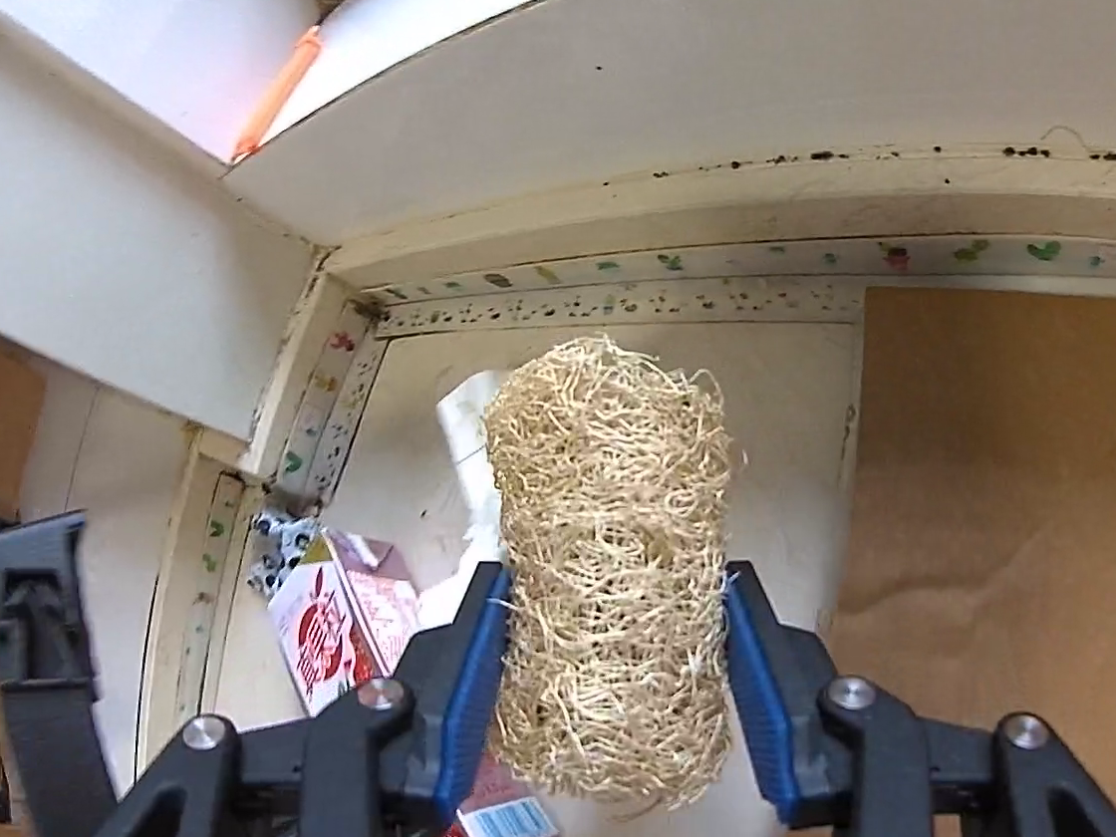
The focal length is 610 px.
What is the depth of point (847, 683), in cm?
7.9
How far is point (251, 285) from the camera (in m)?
0.237
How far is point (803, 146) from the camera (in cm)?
14.5
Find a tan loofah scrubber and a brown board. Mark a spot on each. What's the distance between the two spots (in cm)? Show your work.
Tan loofah scrubber: at (612, 580), depth ≈ 10.7 cm
Brown board: at (1090, 580), depth ≈ 10.7 cm
Difference in the image plane ≈ 11.2 cm
Depth difference = 10.7 - 10.7 = 0.0 cm
Total distance = sqrt(difference in the image plane^2 + depth difference^2) = sqrt(11.2^2 + 0.0^2) = 11.2 cm
